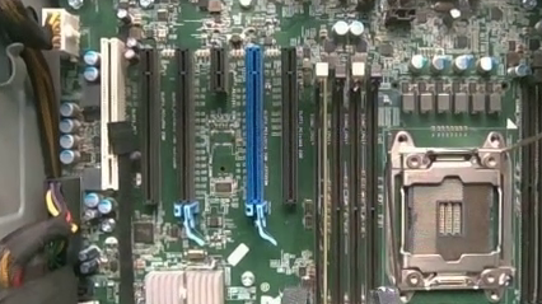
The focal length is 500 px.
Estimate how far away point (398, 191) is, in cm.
29.9
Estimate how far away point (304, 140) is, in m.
0.30
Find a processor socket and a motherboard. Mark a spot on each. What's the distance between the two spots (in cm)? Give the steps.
Processor socket: at (449, 225), depth ≈ 30.0 cm
Motherboard: at (327, 126), depth ≈ 29.6 cm
Gap across the image ≈ 9.4 cm
Depth gap = 30.0 - 29.6 = 0.4 cm
Total distance = sqrt(gap across the image^2 + depth gap^2) = sqrt(9.4^2 + 0.4^2) = 9.4 cm
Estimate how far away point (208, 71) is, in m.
0.30
